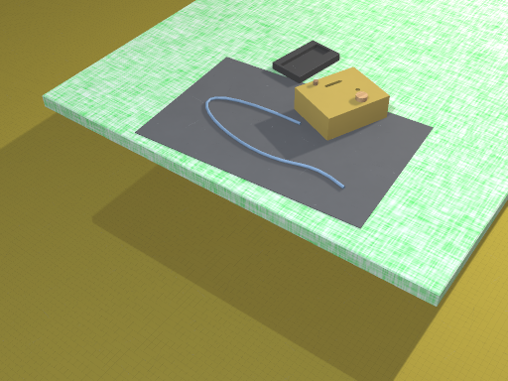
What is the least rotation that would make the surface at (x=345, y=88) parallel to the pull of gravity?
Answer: 90°
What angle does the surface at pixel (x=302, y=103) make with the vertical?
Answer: 0°
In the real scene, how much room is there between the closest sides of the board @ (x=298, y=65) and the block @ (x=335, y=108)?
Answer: 0.06 m
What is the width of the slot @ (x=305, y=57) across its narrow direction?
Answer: 0.04 m
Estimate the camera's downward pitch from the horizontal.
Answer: 43°
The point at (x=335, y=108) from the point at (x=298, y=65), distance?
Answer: 0.21 m
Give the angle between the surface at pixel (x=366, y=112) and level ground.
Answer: 90°
